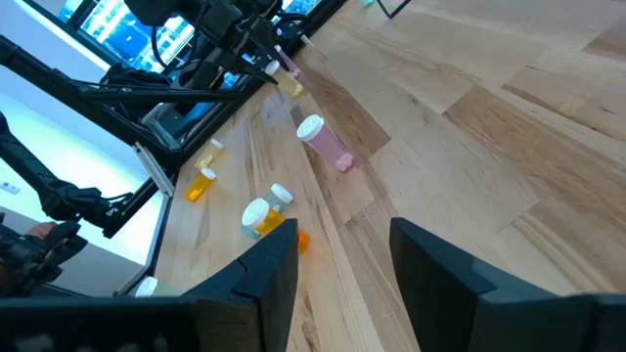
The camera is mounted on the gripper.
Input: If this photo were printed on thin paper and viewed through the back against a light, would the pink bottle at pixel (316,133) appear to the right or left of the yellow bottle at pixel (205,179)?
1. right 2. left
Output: 2
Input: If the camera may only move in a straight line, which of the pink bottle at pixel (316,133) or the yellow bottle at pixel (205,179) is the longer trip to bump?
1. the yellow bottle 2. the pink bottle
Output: 1
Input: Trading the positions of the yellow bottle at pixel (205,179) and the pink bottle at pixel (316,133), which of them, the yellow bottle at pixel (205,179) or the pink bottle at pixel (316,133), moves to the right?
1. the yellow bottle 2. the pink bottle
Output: 1
